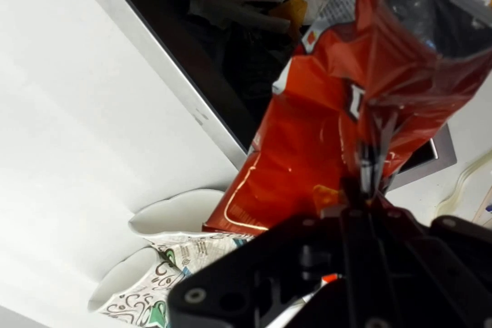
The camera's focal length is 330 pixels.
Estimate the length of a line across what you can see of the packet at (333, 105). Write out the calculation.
Real size: about 6.7 cm
Edge pixels: (283, 69), (407, 158)
Apparent size = sqrt((407 - 283)^2 + (158 - 69)^2) = 153 px
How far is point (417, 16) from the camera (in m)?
0.12
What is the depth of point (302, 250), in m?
0.11
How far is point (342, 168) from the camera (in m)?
0.15
